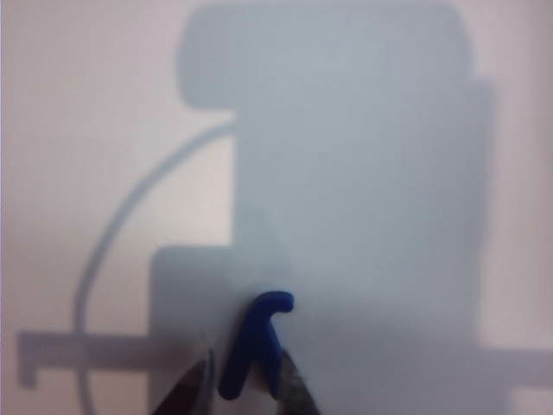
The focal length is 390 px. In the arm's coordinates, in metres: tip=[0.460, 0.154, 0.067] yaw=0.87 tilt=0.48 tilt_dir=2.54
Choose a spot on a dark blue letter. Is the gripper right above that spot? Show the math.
Dark blue letter: pixel (257, 341)
Spot straight below the gripper: (257, 321)
Error right in the picture: about 0.000 m
Error up in the picture: about -0.006 m
Picture right, in the arm's axes = (cos(yaw), sin(yaw)) = (cos(0.87), sin(0.87)) = (0.645, 0.764)
Picture up, in the arm's axes = (-sin(yaw), cos(yaw)) = (-0.764, 0.645)
Move = error right * picture right + error up * picture up = 0.000 * (0.645, 0.764) + (-0.006) * (-0.764, 0.645) = (0.005, -0.004) m
Target = tip + move = (0.460, 0.154) + (0.005, -0.004) = (0.465, 0.150) m
Length of the move = sqrt(0.005^2 + (-0.004)^2) = 0.006 m
Lined up (within 0.02 m)? 0.006 < 0.02, so yes
